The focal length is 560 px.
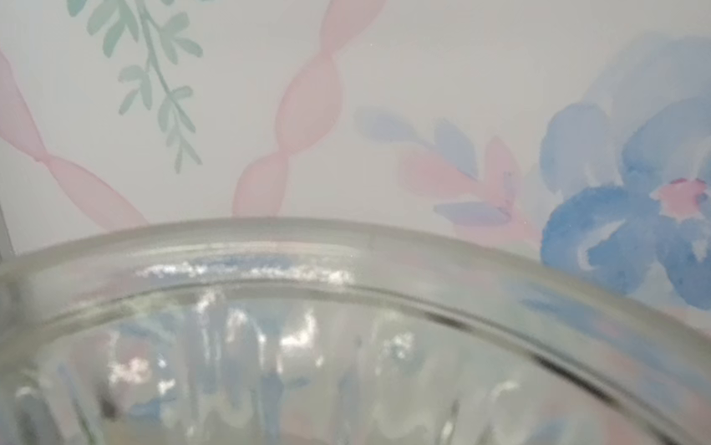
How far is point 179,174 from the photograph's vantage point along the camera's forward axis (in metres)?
0.308

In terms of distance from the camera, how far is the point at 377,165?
304mm

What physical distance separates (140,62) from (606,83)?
23.0cm

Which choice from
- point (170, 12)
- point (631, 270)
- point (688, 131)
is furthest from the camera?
point (631, 270)

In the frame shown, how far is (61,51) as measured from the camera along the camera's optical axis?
28.3 centimetres

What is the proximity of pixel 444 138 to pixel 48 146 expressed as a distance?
0.220 m

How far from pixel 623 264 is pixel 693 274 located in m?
0.034

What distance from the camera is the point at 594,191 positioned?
1.007 feet

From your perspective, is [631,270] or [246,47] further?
[631,270]

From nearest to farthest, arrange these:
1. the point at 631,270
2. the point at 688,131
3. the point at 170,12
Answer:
the point at 170,12 → the point at 688,131 → the point at 631,270

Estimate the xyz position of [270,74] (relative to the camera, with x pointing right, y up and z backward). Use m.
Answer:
(-0.046, 0.070, -0.287)

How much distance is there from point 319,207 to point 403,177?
0.047 meters

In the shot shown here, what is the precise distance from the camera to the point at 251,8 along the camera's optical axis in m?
0.276

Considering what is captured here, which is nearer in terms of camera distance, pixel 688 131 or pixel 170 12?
pixel 170 12

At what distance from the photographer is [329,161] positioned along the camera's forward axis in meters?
0.304

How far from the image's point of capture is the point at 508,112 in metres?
0.293

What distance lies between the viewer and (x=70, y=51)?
283 millimetres

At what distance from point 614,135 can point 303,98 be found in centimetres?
15.3

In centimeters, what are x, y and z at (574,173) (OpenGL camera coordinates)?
(10.6, 2.2, -30.4)

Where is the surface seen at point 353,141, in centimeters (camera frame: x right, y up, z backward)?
(-0.3, 3.9, -30.0)

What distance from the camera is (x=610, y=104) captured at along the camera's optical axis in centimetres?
29.1
